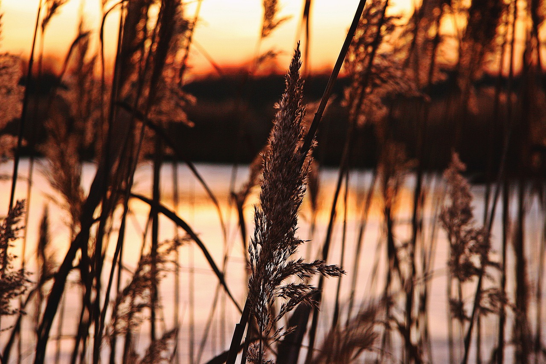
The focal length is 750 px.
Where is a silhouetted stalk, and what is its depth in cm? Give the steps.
Location: (343, 169)
Edges: (307, 363), (386, 0)
Size in the image = sqrt((386 - 307)**2 + (363 - 0)**2) = 371 px
True size ~ 42.5 cm
Distance from the camera = focal length * true size / size in the image = 750 * 42.5 / 371 = 85.9 cm
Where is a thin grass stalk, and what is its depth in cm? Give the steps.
Location: (154, 235)
Edges: (153, 340), (156, 135)
Size in the image = sqrt((156 - 153)**2 + (340 - 135)**2) = 205 px
True size ~ 24.7 cm
Distance from the camera = focal length * true size / size in the image = 750 * 24.7 / 205 = 90.4 cm
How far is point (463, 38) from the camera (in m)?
1.14
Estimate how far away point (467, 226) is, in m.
0.91
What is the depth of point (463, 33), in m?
1.14
